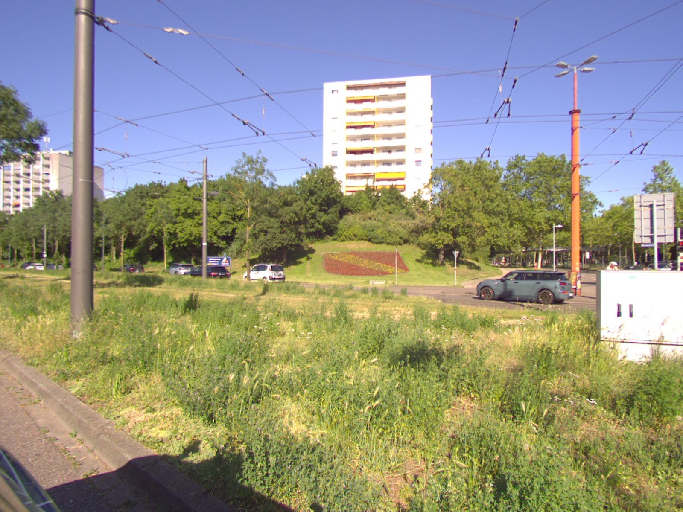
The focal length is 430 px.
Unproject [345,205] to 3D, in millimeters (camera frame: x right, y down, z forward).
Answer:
(580, -6610, 57176)

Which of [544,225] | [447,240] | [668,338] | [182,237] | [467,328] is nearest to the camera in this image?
[668,338]

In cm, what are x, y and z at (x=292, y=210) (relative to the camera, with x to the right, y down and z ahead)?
(-507, -461, 4393)

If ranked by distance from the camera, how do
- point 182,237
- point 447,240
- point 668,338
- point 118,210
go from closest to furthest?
point 668,338
point 118,210
point 447,240
point 182,237

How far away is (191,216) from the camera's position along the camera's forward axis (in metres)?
56.3

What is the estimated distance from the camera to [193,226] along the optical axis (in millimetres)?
53500

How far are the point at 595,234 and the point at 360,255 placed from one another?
171 feet

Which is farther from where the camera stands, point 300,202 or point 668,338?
point 300,202

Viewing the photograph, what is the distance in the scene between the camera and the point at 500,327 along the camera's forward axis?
958 cm

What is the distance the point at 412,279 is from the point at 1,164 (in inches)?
1284

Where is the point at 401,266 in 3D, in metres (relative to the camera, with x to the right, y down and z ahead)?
(6.66, 1.06, 46.66)

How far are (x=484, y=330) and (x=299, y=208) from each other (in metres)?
36.2

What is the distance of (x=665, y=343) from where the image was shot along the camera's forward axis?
6.28 m

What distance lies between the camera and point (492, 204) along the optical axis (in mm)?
72081

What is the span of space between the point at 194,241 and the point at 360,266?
969 inches

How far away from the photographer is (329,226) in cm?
5283

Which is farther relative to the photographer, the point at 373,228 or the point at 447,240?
the point at 373,228

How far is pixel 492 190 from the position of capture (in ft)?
237

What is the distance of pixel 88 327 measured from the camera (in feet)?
22.0

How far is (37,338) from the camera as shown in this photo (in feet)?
22.1

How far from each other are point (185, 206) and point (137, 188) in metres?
15.1

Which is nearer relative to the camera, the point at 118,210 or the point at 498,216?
the point at 118,210

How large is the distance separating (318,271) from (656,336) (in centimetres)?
3994
